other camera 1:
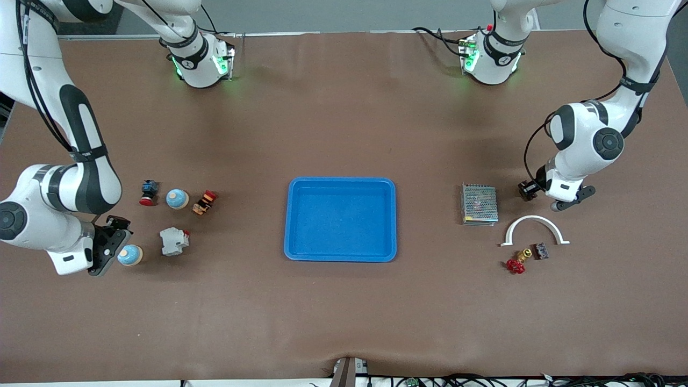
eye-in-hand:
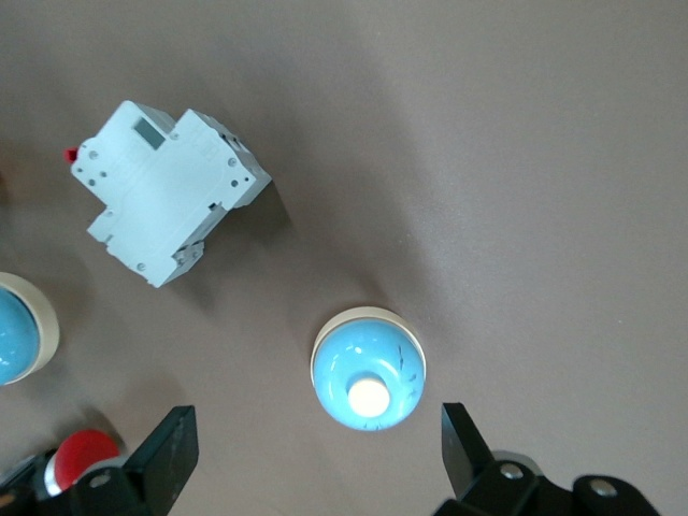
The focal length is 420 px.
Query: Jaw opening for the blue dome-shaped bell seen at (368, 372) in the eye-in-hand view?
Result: The estimated width of the blue dome-shaped bell seen at (368, 372) in the eye-in-hand view is 5.8 centimetres.
